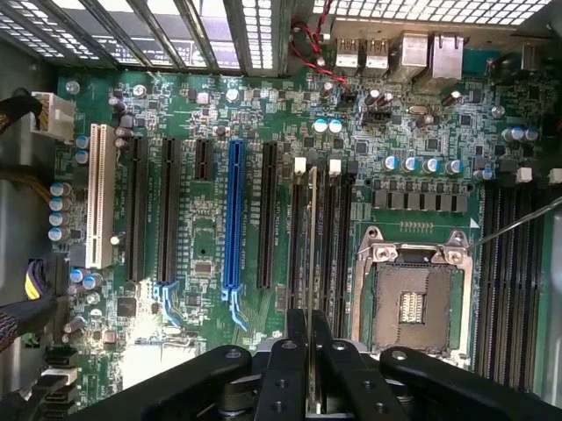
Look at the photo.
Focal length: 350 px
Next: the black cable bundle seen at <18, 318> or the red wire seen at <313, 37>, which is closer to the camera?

Going with the black cable bundle.

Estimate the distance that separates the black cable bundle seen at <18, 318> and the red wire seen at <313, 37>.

Best guess: 20.3 centimeters.

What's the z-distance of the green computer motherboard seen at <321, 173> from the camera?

21.5 centimeters from the camera.

